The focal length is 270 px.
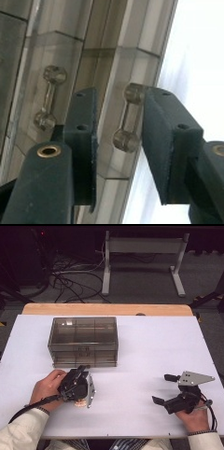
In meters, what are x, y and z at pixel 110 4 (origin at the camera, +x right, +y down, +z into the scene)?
(-0.001, -0.063, 0.160)

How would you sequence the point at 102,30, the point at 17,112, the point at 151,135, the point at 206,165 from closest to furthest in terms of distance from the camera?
the point at 206,165, the point at 151,135, the point at 17,112, the point at 102,30

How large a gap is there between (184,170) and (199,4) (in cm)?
10.1

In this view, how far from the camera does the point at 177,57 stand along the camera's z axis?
15.0 cm

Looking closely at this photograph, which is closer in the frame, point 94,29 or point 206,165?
point 206,165

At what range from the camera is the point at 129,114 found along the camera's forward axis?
0.158 meters

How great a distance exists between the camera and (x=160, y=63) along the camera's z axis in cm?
16.1

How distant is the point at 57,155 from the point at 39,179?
0.035 feet

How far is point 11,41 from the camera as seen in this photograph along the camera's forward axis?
132 millimetres

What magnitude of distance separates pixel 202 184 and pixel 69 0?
120 mm

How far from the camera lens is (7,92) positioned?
134 mm

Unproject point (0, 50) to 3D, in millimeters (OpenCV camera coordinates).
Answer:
(-54, -30, 129)

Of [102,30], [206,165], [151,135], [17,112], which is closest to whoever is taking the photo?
[206,165]

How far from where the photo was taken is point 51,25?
0.468 ft

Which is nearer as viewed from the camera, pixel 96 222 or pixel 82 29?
pixel 82 29

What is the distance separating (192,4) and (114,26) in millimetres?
44

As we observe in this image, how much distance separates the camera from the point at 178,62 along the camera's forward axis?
148 mm

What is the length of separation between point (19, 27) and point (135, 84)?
70 mm

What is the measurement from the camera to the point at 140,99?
15.6cm

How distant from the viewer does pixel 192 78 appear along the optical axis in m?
0.140

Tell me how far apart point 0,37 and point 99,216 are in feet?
0.396

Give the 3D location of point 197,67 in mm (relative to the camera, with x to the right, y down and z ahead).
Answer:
(43, -22, 138)

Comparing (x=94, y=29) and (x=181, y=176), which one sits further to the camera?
(x=94, y=29)
